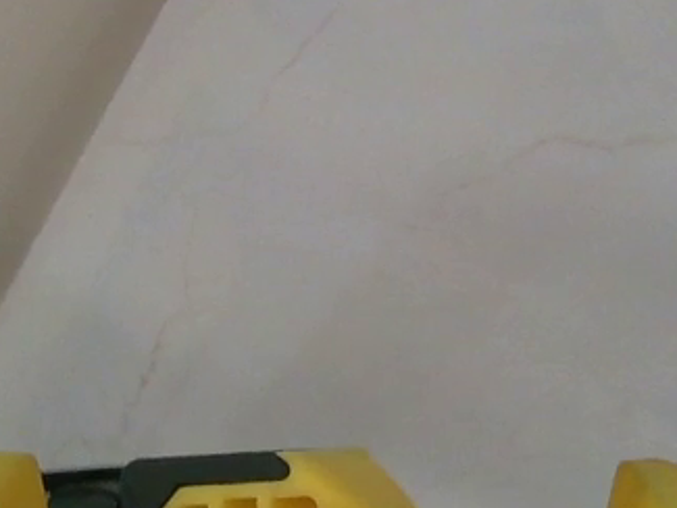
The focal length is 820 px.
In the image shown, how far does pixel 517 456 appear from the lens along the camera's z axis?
387mm

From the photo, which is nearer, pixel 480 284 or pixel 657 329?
pixel 657 329

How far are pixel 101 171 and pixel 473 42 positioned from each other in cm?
32.8

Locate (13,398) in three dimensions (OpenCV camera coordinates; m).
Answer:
(-0.241, 0.107, 0.606)

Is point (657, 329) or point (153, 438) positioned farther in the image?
point (153, 438)

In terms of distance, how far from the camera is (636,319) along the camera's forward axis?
0.381 m

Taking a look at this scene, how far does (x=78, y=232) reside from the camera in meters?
0.644

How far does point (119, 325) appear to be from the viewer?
0.573 metres

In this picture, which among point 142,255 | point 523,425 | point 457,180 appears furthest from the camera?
point 142,255

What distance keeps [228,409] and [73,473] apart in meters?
0.292

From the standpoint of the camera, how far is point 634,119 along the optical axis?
0.419 m

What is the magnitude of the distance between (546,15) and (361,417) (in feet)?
0.831

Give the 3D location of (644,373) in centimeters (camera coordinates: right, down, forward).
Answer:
(13.5, 5.3, 36.9)

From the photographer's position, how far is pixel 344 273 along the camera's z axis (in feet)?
1.584

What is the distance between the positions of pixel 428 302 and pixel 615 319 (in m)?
0.100

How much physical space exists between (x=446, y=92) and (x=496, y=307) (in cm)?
14.5

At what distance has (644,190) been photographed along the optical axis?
401mm

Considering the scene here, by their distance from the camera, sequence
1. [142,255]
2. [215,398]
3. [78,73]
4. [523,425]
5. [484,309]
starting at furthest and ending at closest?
[78,73] → [142,255] → [215,398] → [484,309] → [523,425]

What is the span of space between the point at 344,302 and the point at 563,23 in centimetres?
20.3

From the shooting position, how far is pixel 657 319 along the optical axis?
0.375 meters

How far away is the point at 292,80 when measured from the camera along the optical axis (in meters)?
0.575

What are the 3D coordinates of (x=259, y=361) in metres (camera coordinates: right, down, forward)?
(-0.047, 0.063, 0.493)

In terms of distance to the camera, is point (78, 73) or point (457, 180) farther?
point (78, 73)
